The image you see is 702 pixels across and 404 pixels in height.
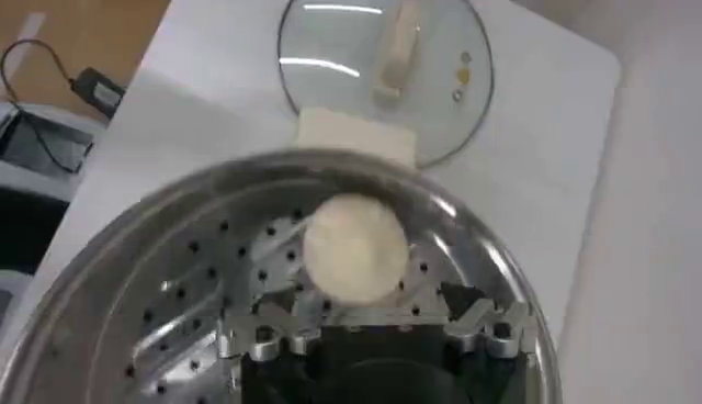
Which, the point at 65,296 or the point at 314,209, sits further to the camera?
the point at 314,209

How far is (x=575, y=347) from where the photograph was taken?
17.21 inches

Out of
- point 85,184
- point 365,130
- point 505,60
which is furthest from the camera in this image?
point 505,60

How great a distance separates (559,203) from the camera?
1.552 feet

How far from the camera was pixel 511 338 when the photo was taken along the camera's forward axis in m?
0.123

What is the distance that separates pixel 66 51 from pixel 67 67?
2.10 inches

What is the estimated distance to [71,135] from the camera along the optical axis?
0.881 meters

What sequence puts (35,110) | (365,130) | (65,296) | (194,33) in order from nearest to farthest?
(65,296) → (365,130) → (194,33) → (35,110)

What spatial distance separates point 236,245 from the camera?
0.846 ft

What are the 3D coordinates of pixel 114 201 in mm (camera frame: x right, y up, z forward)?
(-260, 6, 386)

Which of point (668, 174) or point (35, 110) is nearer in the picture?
point (668, 174)

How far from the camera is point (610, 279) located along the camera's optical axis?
0.416 metres

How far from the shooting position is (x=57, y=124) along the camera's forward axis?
33.47 inches

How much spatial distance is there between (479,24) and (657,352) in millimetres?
429

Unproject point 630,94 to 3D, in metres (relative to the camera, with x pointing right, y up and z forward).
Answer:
(0.380, 0.154, 0.485)

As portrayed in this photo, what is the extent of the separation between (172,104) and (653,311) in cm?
55.8

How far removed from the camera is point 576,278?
0.461 meters

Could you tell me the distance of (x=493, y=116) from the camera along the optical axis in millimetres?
473

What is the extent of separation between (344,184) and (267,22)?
1.036ft

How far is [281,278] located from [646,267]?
0.384 metres

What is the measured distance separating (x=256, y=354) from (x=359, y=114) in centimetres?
36.6

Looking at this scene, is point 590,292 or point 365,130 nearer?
point 365,130

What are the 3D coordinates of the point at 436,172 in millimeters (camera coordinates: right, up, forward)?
(103, 43, 449)
